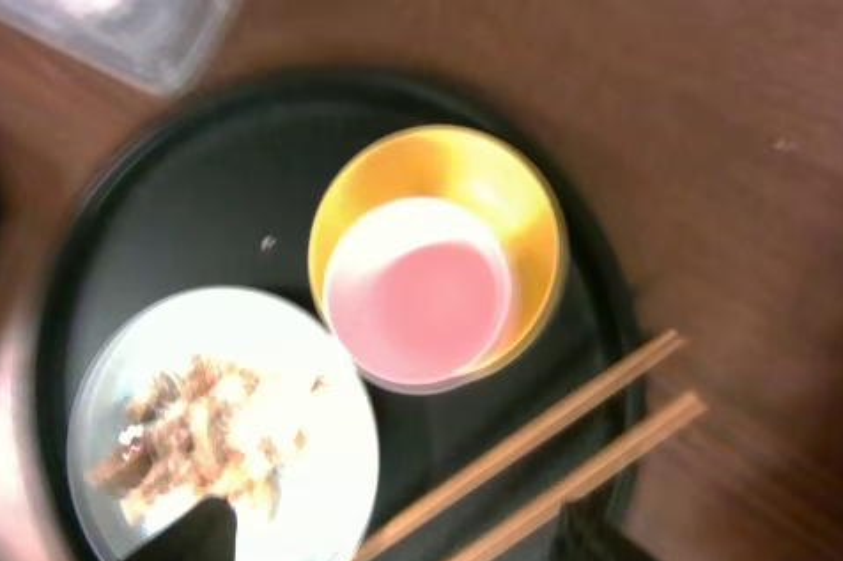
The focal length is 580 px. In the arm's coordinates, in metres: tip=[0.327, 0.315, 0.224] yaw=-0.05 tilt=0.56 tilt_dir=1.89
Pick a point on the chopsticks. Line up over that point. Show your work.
Chopsticks: pixel (567, 492)
Going straight down, the gripper lands at: (481, 418)
Error right in the picture ≈ 0.044 m
Error up in the picture ≈ -0.037 m
Picture right, in the arm's axes = (cos(yaw), sin(yaw)) = (cos(-0.05), sin(-0.05)) = (0.999, -0.050)
Picture up, in the arm's axes = (-sin(yaw), cos(yaw)) = (0.050, 0.999)
Move = error right · picture right + error up · picture up = 0.044 · (0.999, -0.050) + (-0.037) · (0.050, 0.999) = (0.042, -0.039) m
New position = tip + move = (0.327, 0.315) + (0.042, -0.039) = (0.369, 0.276) m
Distance to move = √(0.042² + (-0.039)²) = 0.057 m
Lined up to begin with (within 0.02 m)? 0.057 ≥ 0.02, so no
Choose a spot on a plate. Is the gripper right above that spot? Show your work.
Plate: pixel (324, 425)
Going straight down, the gripper lands at: (481, 418)
Error right in the picture ≈ -0.088 m
Error up in the picture ≈ -0.006 m
Picture right, in the arm's axes = (cos(yaw), sin(yaw)) = (cos(-0.05), sin(-0.05)) = (0.999, -0.050)
Picture up, in the arm's axes = (-sin(yaw), cos(yaw)) = (0.050, 0.999)
Move = error right · picture right + error up · picture up = -0.088 · (0.999, -0.050) + (-0.006) · (0.050, 0.999) = (-0.088, -0.002) m
New position = tip + move = (0.327, 0.315) + (-0.088, -0.002) = (0.239, 0.313) m
Distance to move = √((-0.088)² + (-0.002)²) = 0.088 m
Lined up (within 0.02 m)? 0.088 ≥ 0.02, so no
